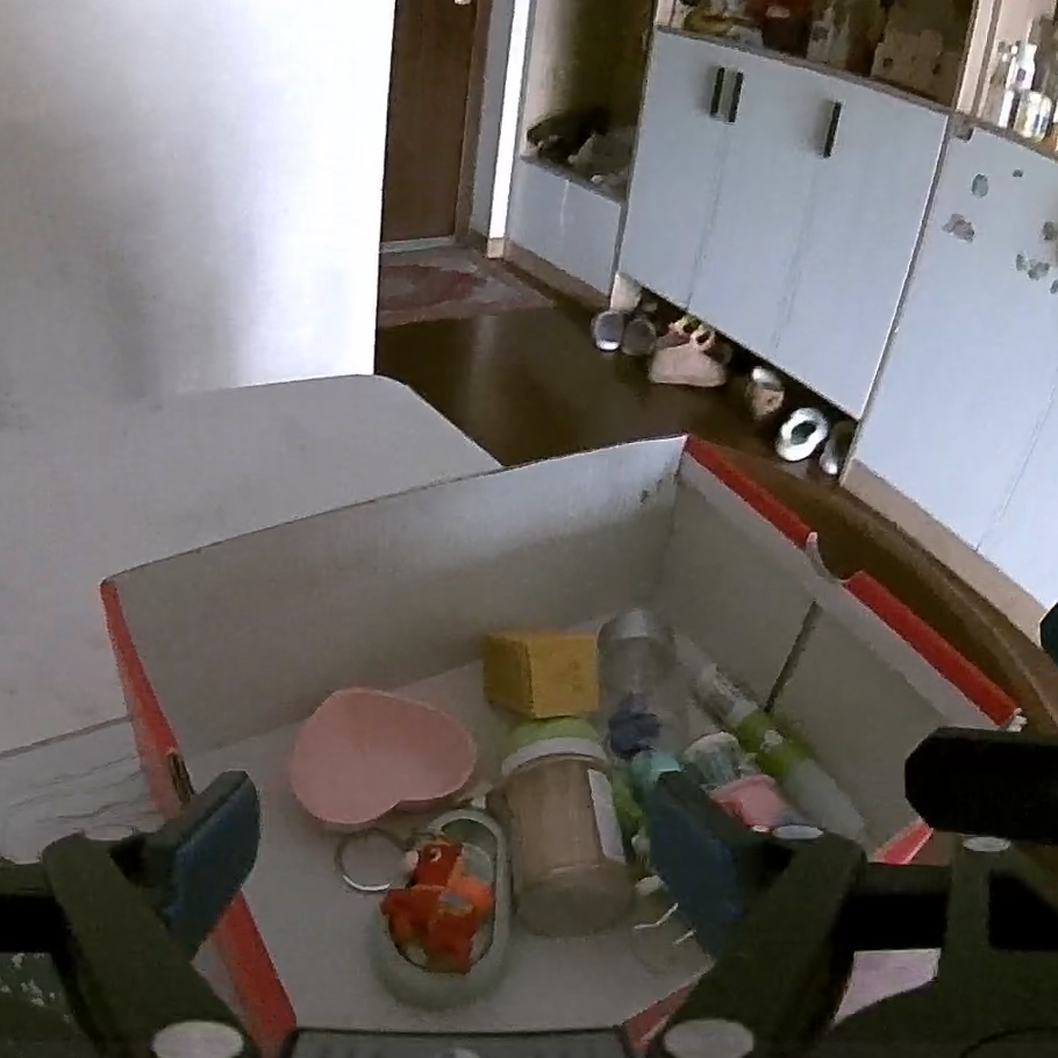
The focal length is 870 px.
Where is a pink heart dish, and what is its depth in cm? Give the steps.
Pixel: (384, 753)
Endpoints: (288, 780), (461, 723)
Apparent size = √((461 − 288)² + (780 − 723)²) = 182 px
Physical size ≈ 7.4 cm
Depth = focal length × physical size ÷ apparent size = 870 × 7.4 ÷ 182 = 35.4 cm
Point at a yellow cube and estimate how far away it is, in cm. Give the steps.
Pixel: (541, 672)
Endpoints: (540, 632), (541, 720)
Apparent size = √((541 − 540)² + (720 − 632)²) = 88 px
Physical size ≈ 3.4 cm
Depth = focal length × physical size ÷ apparent size = 870 × 3.4 ÷ 88 = 33.6 cm
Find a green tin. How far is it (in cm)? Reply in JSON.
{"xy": [437, 984], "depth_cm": 27.3}
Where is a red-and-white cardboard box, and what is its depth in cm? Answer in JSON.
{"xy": [465, 527], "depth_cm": 36.4}
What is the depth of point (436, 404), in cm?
213.5
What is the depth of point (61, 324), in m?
1.10
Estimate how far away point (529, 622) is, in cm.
41.8
